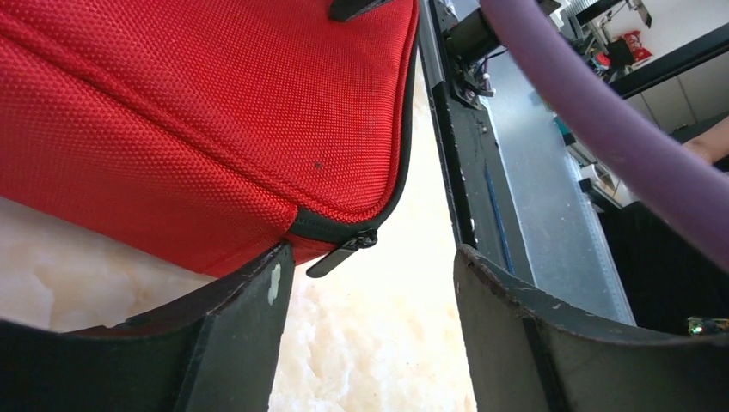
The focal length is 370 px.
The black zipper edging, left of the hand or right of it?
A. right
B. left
B.
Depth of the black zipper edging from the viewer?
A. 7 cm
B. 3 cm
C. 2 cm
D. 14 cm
D.
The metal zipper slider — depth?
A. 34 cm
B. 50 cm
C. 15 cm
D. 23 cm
C.
